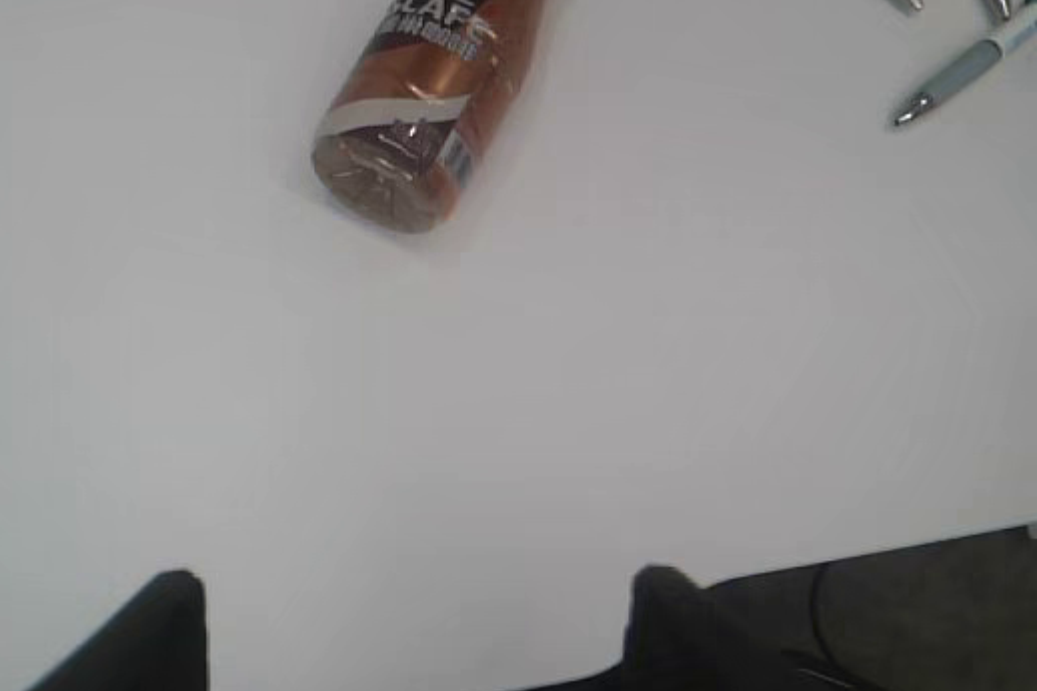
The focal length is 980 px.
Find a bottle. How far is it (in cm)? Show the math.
Pixel: (407, 131)
Opposite edges: (380, 25), (512, 101)
Span in pixels = √((512 − 380)² + (101 − 25)²) = 152 px
Actual span ≈ 5.6 cm
Distance from the camera = focal length × actual span / span in pixels = 980 × 5.6 / 152 = 36.1 cm
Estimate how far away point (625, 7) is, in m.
0.421
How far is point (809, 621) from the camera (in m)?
1.089
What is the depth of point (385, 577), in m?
0.361
